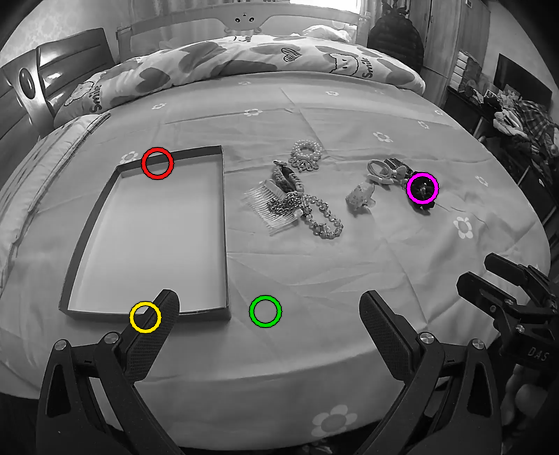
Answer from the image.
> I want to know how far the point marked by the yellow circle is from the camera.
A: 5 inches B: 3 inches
B
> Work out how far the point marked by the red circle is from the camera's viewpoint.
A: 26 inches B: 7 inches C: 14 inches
C
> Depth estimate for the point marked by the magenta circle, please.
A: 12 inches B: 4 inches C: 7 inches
A
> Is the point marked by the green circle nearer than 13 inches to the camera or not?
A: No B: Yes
B
